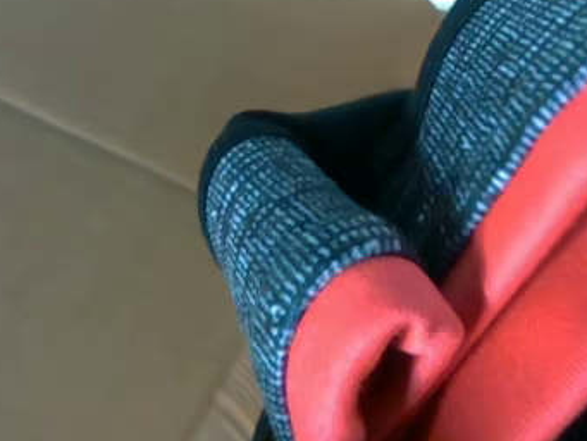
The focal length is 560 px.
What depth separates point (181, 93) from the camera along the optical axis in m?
0.342

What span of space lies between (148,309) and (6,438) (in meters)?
0.102

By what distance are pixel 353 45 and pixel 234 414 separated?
27.9 cm

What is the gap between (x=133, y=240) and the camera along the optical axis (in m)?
0.355

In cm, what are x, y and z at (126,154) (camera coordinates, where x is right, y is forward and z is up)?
(-9.3, 33.6, 3.8)

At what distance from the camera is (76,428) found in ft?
1.217

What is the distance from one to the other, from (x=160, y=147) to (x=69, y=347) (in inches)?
5.07

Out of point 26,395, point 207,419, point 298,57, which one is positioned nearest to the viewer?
point 26,395

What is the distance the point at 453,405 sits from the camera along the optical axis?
73 mm

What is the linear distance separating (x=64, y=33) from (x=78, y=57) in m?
0.013

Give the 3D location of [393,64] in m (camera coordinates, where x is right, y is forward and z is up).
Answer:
(0.079, 0.432, 0.123)

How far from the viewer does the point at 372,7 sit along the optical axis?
0.403 meters

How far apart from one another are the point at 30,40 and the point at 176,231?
13.4 cm

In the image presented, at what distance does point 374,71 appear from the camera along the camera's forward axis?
16.66 inches

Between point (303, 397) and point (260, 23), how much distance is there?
0.323 meters

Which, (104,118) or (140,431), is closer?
(104,118)

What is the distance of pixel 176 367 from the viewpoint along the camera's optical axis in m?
0.399

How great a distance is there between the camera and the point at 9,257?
319 mm

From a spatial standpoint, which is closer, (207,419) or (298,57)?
(298,57)

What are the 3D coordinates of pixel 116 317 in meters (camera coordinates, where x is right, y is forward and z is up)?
(-0.106, 0.364, -0.059)

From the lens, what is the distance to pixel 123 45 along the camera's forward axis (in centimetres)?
31.6

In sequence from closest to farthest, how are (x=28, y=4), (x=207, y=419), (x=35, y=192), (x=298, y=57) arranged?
(x=28, y=4), (x=35, y=192), (x=298, y=57), (x=207, y=419)
